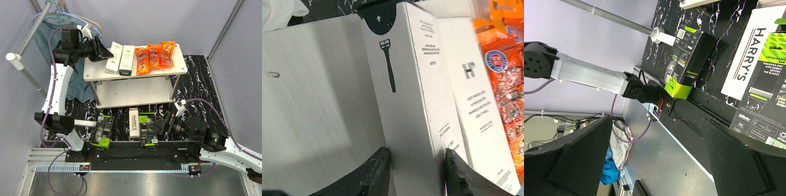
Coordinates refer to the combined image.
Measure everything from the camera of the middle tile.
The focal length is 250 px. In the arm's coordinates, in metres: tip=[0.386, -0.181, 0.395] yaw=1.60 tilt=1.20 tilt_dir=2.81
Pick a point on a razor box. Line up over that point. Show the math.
Razor box: at (408, 92)
Spot straight below the gripper: (419, 150)
Error right in the picture ≈ -0.023 m
Error up in the picture ≈ 0.029 m
Picture right, in the arm's axes = (cos(yaw), sin(yaw)) = (cos(1.60), sin(1.60)) = (-0.029, 1.000)
Picture up, in the arm's axes = (-sin(yaw), cos(yaw)) = (-1.000, -0.029)
Move = error right * picture right + error up * picture up = -0.023 * (-0.029, 1.000) + 0.029 * (-1.000, -0.029) = (-0.028, -0.024) m
Goal = tip + move = (0.386, -0.181) + (-0.028, -0.024) = (0.358, -0.205) m
Distance to move = sqrt((-0.028)^2 + (-0.024)^2) = 0.037 m
Lined up before the move (within 0.02 m)? 0.037 >= 0.02, so no
